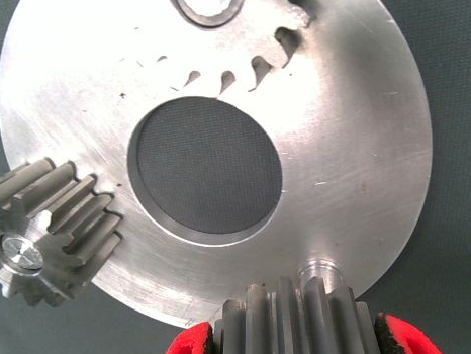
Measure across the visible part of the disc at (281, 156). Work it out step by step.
Real size ≈ 12.8 cm
Endpoints: (7, 156), (431, 156)
Size in the image = 431 − 7 = 424 px
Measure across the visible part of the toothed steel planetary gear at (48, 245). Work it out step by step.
Real size ≈ 3.9 cm
Endpoints: (7, 174), (76, 294)
Size in the image = √((76 − 7)² + (294 − 174)²) = 138 px
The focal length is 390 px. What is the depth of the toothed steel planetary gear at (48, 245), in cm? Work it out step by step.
Distance from the camera = focal length × real size / size in the image = 390 × 3.9 / 138 = 11.0 cm
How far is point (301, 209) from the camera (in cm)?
12.2
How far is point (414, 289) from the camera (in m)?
0.139
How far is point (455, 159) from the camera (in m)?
0.112
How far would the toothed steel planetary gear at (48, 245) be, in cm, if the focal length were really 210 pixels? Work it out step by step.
Distance from the camera = focal length × real size / size in the image = 210 × 3.9 / 138 = 5.9 cm
